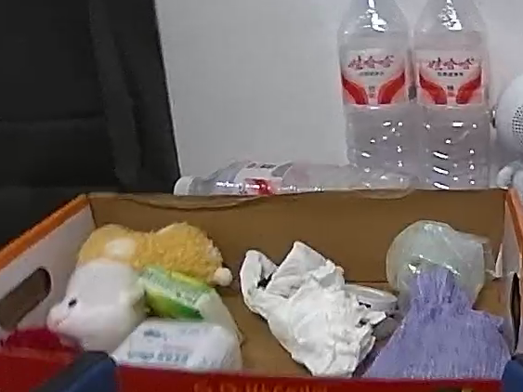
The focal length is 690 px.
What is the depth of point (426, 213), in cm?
47.3
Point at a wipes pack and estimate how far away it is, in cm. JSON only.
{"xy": [177, 348], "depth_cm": 34.7}
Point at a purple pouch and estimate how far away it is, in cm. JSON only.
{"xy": [437, 328], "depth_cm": 35.4}
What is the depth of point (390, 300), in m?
0.443
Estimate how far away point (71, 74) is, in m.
0.547
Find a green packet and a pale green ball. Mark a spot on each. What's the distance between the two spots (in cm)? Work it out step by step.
Green packet: at (175, 291), depth ≈ 40.7 cm
Pale green ball: at (431, 250), depth ≈ 41.4 cm
Offset in the image plane ≈ 15.6 cm
Depth offset = 41.4 - 40.7 = 0.7 cm
Total distance = √(offset in the image plane² + depth offset²) = √(15.6² + 0.7²) = 15.6 cm
